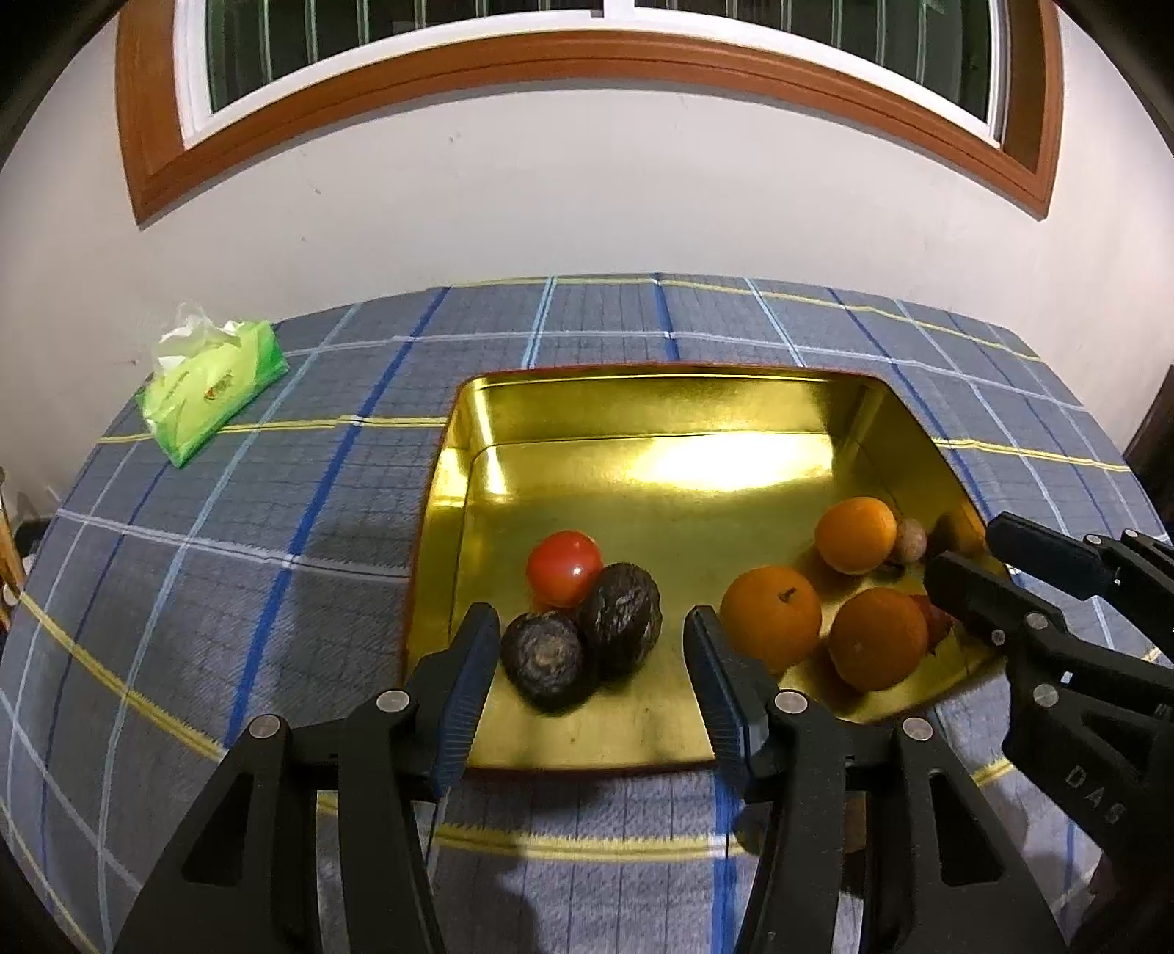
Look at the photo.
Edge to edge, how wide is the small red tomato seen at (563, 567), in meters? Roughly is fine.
0.03 meters

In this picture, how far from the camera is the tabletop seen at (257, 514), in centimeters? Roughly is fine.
22 centimeters

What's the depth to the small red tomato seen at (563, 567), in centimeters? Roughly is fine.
17 centimeters

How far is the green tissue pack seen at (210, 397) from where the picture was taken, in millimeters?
254 millimeters

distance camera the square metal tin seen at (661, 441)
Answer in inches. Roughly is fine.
10 inches

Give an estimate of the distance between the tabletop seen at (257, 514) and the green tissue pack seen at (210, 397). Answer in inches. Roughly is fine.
5 inches

